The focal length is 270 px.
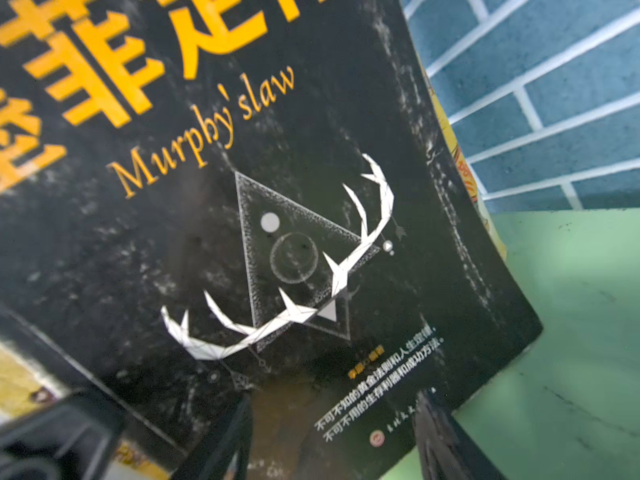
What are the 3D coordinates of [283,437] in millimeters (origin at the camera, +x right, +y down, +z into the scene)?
(-15, 77, 110)

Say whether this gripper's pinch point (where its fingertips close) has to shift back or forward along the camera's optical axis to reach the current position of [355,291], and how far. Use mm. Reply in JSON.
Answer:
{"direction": "forward", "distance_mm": 20}

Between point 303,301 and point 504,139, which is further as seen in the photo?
point 504,139

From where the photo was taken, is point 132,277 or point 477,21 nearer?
point 132,277

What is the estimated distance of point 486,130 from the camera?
0.771 feet

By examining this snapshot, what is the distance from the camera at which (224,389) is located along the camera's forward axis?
10.5 cm

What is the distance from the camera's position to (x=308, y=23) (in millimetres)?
102

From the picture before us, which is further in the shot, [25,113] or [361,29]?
[361,29]

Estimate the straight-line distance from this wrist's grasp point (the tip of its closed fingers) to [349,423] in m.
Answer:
0.032

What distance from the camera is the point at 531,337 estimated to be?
0.119 meters

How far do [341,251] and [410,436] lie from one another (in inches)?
3.36

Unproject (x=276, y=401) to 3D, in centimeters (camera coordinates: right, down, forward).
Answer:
(-1.8, 6.2, 10.9)

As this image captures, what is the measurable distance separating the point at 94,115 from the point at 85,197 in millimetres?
25

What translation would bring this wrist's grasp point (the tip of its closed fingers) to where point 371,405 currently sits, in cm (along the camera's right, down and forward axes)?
(2.1, 1.4, 2.3)

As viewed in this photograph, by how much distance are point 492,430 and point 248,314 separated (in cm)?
10.8

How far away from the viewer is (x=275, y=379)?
0.108 m

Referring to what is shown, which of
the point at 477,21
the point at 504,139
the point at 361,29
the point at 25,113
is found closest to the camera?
the point at 25,113

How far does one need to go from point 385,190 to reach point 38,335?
13.2 cm

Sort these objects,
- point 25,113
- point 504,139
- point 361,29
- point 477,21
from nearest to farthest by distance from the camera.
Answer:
point 25,113 < point 361,29 < point 477,21 < point 504,139

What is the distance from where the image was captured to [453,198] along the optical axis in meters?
0.119

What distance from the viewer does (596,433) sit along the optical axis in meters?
0.085

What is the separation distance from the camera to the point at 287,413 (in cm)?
11.0

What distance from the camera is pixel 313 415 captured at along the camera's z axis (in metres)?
0.112

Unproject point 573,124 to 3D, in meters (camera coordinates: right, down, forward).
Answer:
(0.181, -0.077, 0.190)

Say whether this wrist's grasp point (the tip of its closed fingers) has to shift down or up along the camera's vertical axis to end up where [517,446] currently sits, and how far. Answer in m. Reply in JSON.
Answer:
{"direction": "down", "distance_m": 0.019}

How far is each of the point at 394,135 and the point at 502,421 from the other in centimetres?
11.9

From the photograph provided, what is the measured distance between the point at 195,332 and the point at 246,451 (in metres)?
0.042
